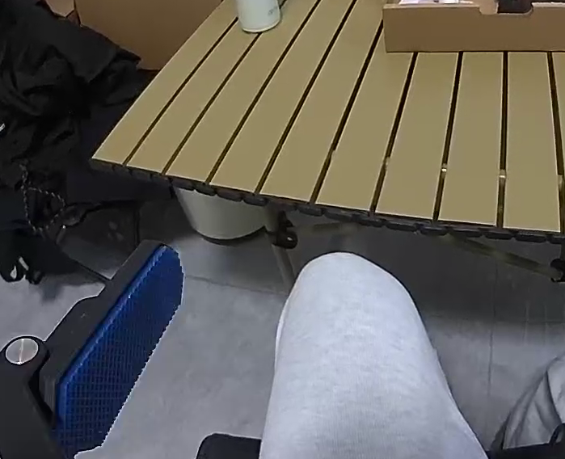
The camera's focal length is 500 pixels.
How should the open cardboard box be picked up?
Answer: Hold it from both sides and keep it level so that nothing inside tips out.
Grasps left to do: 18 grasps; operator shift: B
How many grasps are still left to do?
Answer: 18 grasps
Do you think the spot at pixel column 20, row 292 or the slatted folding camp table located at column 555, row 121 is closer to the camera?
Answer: slatted folding camp table located at column 555, row 121
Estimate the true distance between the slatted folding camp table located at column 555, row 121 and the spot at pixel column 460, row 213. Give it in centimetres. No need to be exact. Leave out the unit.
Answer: 17
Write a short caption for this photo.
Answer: A knee in pale grey fabric beside a tan slatted table, with a blue gripper pad at the left.
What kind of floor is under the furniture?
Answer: A smooth grey floor
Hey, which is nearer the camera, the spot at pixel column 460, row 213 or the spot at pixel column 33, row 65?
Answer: spot at pixel column 460, row 213
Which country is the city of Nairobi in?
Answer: Nairobi is in Kenya.
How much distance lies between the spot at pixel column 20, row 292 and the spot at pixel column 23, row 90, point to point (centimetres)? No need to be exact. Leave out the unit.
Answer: 53
